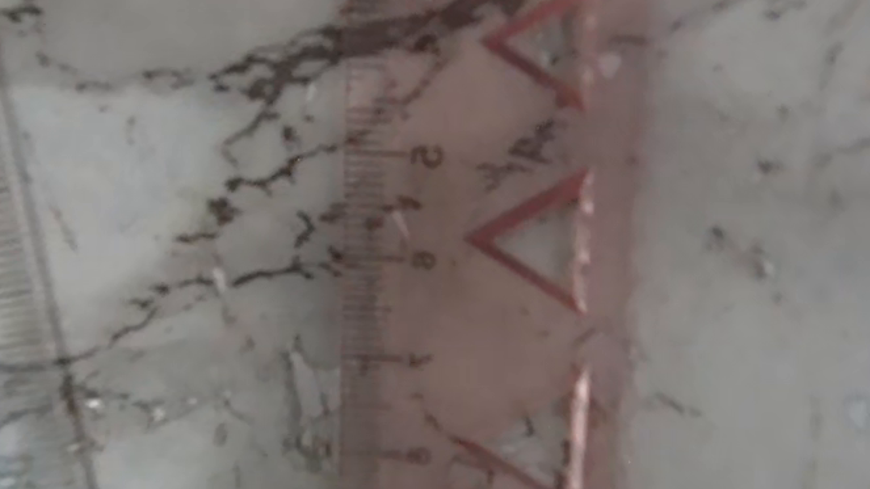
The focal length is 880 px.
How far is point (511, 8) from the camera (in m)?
0.086
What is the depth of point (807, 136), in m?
0.088
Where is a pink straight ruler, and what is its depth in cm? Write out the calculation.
Position in the image: (495, 105)
Edges: (345, 234), (631, 242)
Size in pixels = √((631 − 345)² + (242 − 234)²) = 286 px
Real size ≈ 2.9 cm
Depth = focal length × real size / size in pixels = 880 × 2.9 / 286 = 8.9 cm
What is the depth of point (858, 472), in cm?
9.5
